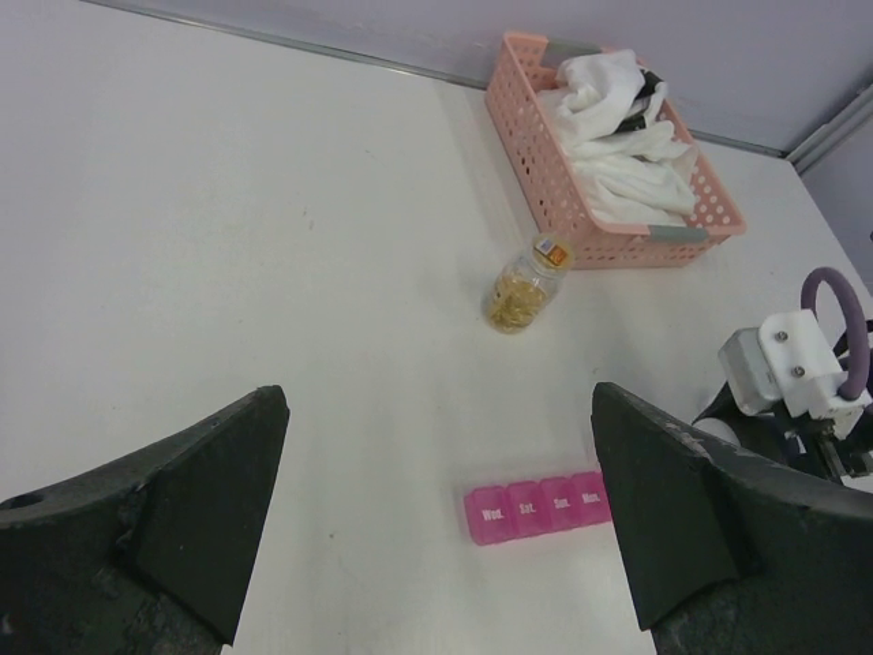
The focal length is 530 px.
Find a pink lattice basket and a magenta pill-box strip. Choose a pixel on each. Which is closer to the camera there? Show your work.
Pink lattice basket: pixel (555, 198), depth ≈ 53.8 cm
Magenta pill-box strip: pixel (520, 511), depth ≈ 38.5 cm
Comparison: 38.5 < 53.8
Closer: magenta pill-box strip
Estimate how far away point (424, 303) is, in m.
0.479
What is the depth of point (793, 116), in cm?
83.3
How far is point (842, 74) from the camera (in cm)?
77.5
